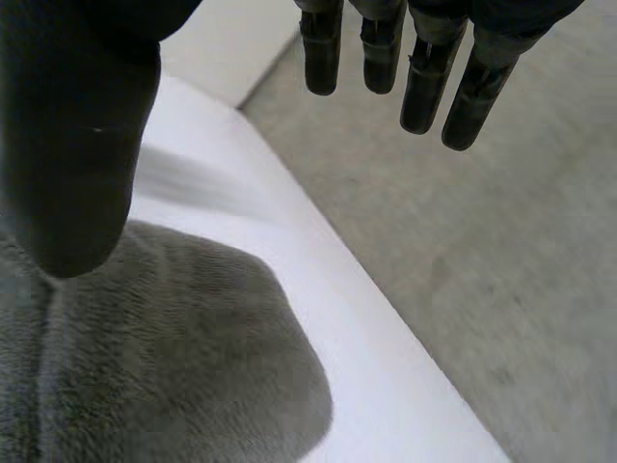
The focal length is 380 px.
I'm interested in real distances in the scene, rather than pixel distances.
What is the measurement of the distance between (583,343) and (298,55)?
766mm

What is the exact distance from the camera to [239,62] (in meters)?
0.818

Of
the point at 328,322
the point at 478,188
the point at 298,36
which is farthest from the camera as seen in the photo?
the point at 298,36

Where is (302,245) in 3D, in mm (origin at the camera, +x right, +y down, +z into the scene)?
(-4, 27, 591)

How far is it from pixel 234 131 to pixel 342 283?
15.19 inches

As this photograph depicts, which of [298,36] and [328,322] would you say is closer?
[328,322]

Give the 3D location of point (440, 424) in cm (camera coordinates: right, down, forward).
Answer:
(18.0, 26.3, 50.4)

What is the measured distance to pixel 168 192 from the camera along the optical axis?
43.7cm

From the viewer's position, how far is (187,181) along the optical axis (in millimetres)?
483

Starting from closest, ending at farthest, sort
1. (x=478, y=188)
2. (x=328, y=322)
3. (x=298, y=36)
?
(x=328, y=322)
(x=478, y=188)
(x=298, y=36)

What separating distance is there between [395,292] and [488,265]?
6.40 inches

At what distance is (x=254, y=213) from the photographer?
1.817ft

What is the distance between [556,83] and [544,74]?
24 mm

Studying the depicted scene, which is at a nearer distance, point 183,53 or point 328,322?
point 328,322

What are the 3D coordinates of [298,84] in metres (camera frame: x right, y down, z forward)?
(-0.015, -0.324, 0.854)

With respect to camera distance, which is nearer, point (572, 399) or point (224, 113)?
point (572, 399)

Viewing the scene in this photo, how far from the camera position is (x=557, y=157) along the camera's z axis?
57.8 cm

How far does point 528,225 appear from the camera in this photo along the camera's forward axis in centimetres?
58.9

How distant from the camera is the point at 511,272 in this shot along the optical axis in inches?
23.43

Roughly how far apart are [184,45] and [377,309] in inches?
23.33

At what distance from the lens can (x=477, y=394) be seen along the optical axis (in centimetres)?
60.1

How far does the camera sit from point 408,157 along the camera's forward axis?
703mm

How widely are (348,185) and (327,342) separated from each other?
0.390m
